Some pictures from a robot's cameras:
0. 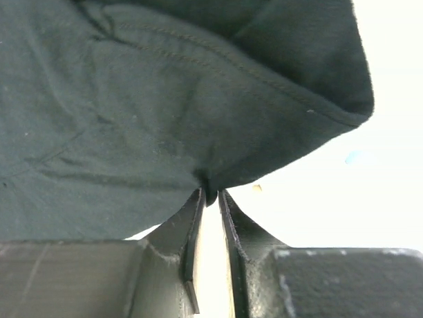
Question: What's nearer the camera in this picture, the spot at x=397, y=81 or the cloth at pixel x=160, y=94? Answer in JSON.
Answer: {"estimate": "spot at x=397, y=81"}

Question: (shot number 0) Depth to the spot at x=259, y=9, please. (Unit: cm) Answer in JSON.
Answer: {"estimate_cm": 10.0}

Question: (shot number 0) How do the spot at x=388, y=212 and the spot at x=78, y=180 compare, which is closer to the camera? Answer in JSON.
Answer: {"estimate": "spot at x=388, y=212"}

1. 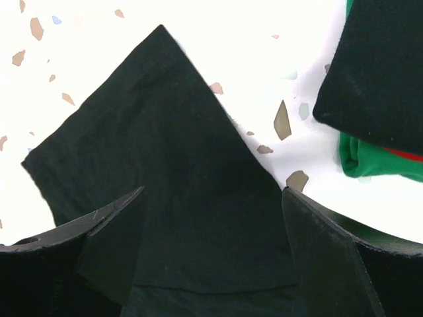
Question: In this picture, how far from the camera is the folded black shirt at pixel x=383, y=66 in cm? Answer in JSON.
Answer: {"estimate_cm": 10.8}

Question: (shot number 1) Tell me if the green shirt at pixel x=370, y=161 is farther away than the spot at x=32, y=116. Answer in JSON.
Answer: {"estimate": false}

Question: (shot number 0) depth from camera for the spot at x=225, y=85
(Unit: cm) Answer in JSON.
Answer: {"estimate_cm": 12.0}

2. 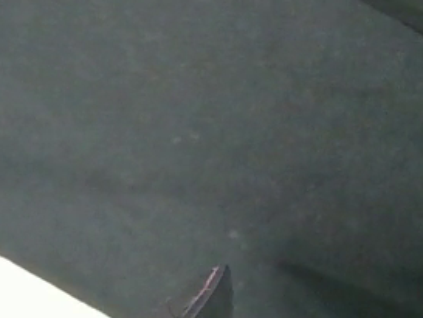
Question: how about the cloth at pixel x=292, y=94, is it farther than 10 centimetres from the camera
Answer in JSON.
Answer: {"estimate": true}

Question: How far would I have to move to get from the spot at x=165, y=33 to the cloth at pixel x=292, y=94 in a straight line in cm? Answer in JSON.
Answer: {"estimate_cm": 3.9}

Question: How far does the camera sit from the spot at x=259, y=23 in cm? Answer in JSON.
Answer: {"estimate_cm": 15.5}

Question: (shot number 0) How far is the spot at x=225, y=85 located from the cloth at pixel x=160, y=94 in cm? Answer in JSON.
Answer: {"estimate_cm": 3.2}

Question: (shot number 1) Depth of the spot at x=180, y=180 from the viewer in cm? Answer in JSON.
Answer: {"estimate_cm": 20.8}

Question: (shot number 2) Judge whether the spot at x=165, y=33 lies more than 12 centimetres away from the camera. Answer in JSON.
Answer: {"estimate": true}

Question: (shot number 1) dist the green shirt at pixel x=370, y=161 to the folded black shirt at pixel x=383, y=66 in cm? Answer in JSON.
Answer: {"estimate_cm": 5.9}

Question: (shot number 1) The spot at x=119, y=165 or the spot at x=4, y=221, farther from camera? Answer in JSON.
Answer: {"estimate": "spot at x=4, y=221"}

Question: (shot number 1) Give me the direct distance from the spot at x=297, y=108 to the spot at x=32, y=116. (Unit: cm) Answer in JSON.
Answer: {"estimate_cm": 22.4}

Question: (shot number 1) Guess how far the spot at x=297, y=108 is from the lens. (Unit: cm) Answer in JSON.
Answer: {"estimate_cm": 17.9}

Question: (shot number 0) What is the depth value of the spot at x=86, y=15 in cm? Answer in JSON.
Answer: {"estimate_cm": 12.1}

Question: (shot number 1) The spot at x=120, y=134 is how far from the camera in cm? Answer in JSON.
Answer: {"estimate_cm": 21.2}

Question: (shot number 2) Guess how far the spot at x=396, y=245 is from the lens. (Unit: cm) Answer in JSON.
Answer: {"estimate_cm": 14.8}

